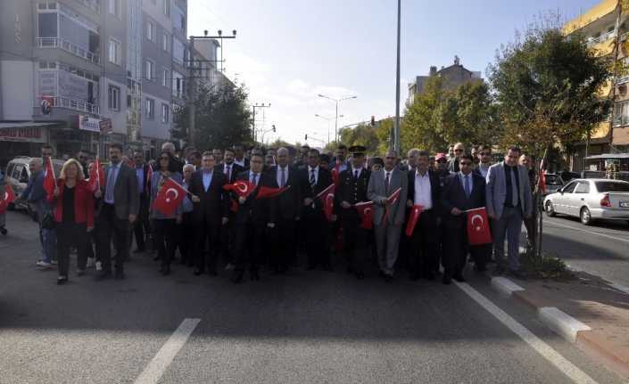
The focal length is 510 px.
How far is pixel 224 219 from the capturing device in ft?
26.4

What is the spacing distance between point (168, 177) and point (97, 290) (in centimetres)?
215

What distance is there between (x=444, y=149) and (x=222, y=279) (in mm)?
44353

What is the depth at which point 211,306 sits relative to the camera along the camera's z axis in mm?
6246

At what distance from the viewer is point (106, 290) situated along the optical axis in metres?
6.96

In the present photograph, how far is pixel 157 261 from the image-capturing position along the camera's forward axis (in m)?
9.08

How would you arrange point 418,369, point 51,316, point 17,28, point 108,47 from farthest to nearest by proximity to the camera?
point 108,47 → point 17,28 → point 51,316 → point 418,369

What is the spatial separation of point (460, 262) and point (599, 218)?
1121 cm

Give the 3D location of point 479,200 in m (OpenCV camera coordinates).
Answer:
(2.54, 0.12, 7.84)

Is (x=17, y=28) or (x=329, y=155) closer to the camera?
(x=329, y=155)

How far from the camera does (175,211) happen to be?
8.13 metres

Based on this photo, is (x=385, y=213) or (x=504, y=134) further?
(x=504, y=134)

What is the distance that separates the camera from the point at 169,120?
44.5m

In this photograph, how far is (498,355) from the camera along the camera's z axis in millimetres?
4766

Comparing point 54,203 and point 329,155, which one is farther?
point 329,155

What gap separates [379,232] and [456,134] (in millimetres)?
38782

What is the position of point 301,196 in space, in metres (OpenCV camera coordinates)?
(-0.22, 0.07, 8.31)

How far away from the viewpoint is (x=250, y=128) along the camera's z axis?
35219 mm

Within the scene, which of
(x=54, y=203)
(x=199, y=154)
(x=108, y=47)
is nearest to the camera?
(x=54, y=203)

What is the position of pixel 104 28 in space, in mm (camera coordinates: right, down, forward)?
(-13170, -10256, 32062)

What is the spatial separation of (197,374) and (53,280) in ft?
14.3

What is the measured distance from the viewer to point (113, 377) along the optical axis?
4.15m

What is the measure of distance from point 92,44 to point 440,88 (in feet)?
102
